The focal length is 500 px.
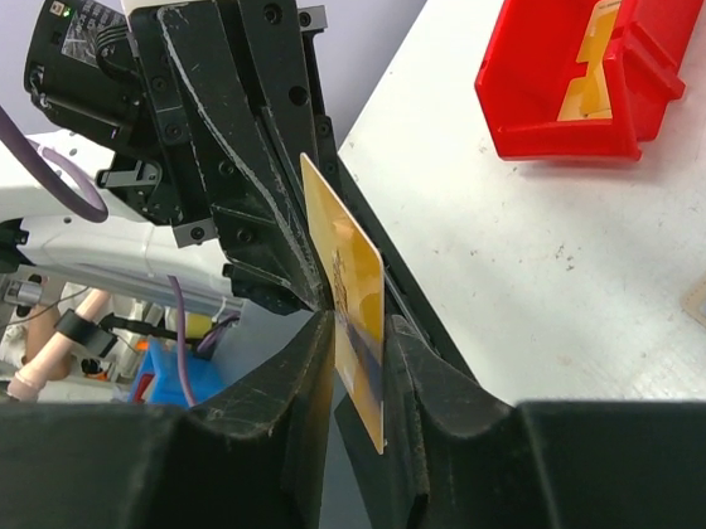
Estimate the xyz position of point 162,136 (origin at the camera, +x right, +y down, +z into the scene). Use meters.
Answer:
(-0.075, -0.050, 0.196)

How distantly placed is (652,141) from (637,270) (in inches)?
3.54

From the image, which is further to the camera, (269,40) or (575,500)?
(269,40)

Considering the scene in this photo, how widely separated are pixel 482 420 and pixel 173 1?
0.603 feet

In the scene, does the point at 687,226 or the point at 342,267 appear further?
the point at 687,226

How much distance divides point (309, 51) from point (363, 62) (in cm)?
55.7

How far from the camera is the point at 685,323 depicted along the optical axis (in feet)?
0.90

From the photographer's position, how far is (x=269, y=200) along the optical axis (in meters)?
0.17

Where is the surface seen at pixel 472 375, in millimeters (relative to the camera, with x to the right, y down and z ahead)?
(96, 90, 397)

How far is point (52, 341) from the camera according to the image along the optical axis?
842 millimetres

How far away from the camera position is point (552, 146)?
35.4 cm

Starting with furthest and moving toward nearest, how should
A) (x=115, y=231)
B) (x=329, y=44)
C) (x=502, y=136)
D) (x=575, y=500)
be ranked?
(x=329, y=44)
(x=115, y=231)
(x=502, y=136)
(x=575, y=500)

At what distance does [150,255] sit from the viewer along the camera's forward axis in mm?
475

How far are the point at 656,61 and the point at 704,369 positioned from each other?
0.18m

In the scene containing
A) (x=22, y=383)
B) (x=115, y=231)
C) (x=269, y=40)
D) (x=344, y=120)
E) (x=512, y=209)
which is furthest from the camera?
(x=22, y=383)

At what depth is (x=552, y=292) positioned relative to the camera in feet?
1.17

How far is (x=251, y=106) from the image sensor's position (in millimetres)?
184

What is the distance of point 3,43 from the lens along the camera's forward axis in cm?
56.9

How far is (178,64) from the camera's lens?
17.6cm

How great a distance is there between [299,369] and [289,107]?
11.6 centimetres

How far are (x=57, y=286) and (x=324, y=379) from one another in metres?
0.95

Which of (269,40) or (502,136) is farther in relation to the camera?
(502,136)

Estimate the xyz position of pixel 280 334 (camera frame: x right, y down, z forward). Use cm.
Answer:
(-10.2, 9.9, 70.8)
